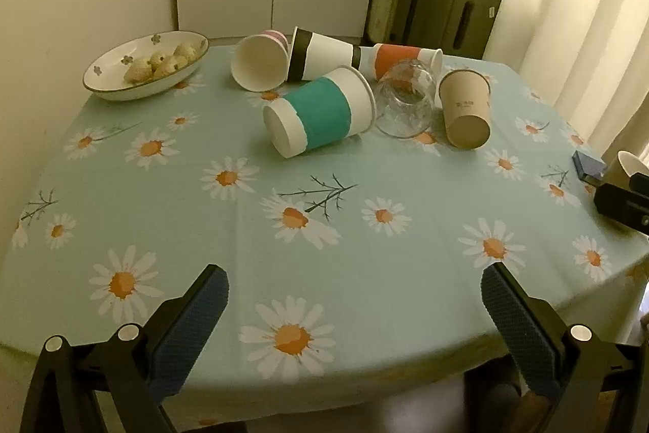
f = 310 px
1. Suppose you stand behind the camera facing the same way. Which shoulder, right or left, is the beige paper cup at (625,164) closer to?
Right
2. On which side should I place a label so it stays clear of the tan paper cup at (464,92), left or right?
Left
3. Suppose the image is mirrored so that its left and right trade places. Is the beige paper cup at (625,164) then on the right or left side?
Left
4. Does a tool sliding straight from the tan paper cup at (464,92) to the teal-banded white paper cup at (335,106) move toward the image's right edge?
No
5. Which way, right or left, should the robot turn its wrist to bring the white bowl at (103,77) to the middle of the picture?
Left
